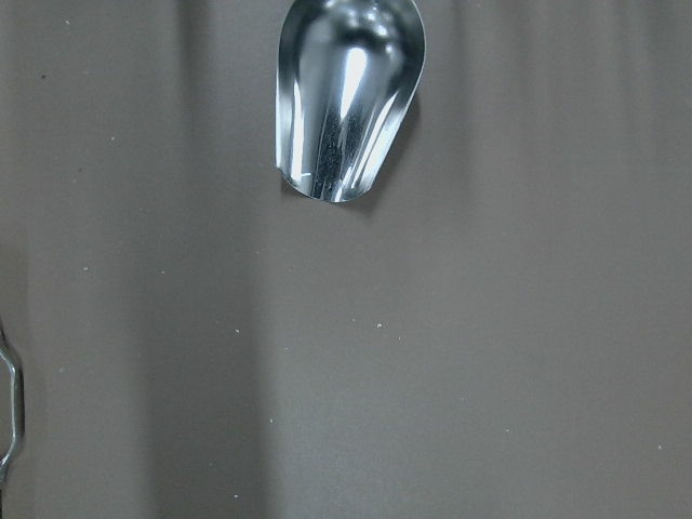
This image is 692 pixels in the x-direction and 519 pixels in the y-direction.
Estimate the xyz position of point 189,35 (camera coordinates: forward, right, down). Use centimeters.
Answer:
(36.3, -11.5, -16.2)

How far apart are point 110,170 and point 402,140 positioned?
212 millimetres

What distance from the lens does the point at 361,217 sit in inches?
14.29

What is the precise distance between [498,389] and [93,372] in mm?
293

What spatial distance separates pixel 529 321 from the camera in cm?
36.4

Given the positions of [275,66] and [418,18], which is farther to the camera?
[275,66]

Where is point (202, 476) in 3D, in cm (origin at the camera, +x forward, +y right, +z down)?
(35.9, -10.4, 15.7)

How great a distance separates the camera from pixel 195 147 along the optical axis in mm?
362

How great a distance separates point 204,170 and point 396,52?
0.16 meters

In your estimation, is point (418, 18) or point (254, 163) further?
point (254, 163)

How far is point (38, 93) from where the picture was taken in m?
0.36

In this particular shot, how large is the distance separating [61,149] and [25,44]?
0.08 metres

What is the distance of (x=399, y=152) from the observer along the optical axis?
0.36 m

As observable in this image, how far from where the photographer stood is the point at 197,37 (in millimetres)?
363

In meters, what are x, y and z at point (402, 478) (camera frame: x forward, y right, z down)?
(0.361, 0.040, 0.159)

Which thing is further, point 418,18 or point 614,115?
point 614,115

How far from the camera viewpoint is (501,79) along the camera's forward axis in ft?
1.20

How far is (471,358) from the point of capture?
363mm

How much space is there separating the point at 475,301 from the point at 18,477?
0.35 metres

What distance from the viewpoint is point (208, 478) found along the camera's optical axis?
0.36 metres

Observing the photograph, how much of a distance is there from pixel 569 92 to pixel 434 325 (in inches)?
7.78
